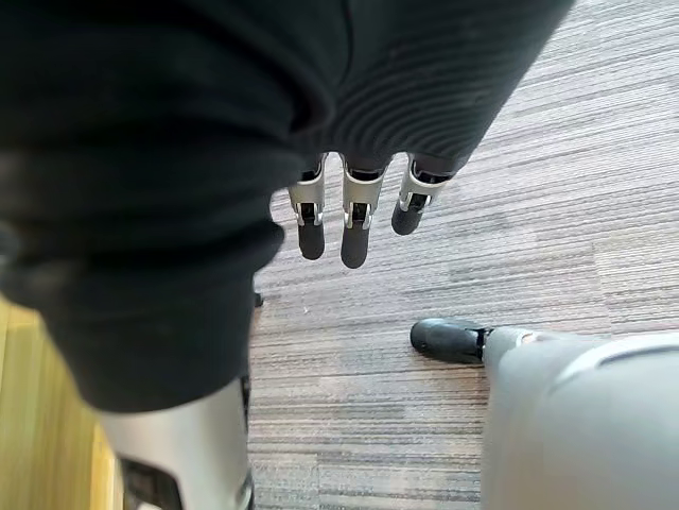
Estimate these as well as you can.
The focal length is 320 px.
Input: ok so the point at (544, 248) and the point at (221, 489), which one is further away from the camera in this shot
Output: the point at (544, 248)
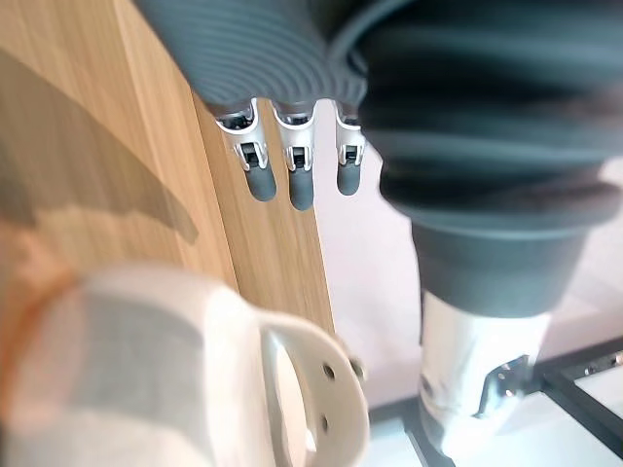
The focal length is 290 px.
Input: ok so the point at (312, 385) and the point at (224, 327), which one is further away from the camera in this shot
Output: the point at (312, 385)
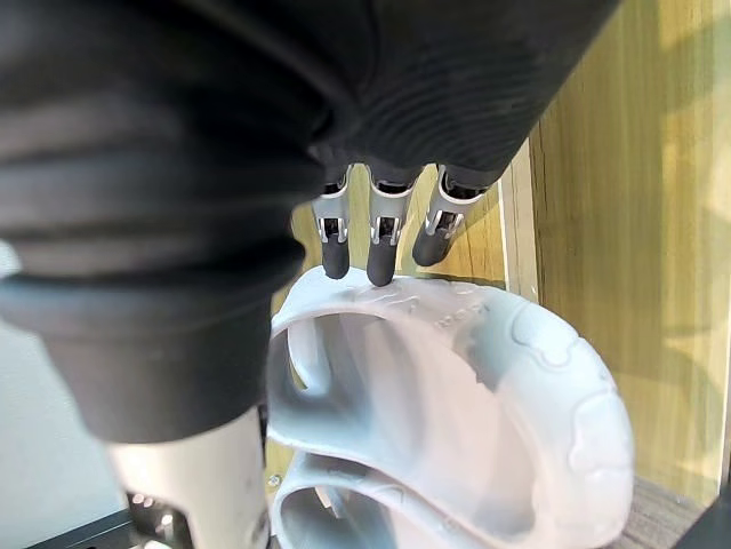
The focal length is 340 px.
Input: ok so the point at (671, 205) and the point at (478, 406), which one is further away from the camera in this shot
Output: the point at (671, 205)
